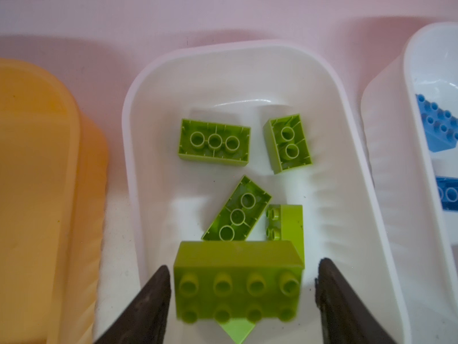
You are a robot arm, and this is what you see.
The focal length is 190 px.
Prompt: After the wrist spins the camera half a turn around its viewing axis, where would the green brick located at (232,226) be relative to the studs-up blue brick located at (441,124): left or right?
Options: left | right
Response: right

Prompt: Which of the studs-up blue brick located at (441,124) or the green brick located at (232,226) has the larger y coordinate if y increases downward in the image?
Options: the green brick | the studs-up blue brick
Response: the green brick

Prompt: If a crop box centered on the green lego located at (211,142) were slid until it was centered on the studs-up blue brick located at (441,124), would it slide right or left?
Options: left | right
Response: right

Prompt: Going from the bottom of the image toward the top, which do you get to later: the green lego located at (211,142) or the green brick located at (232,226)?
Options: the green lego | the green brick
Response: the green lego

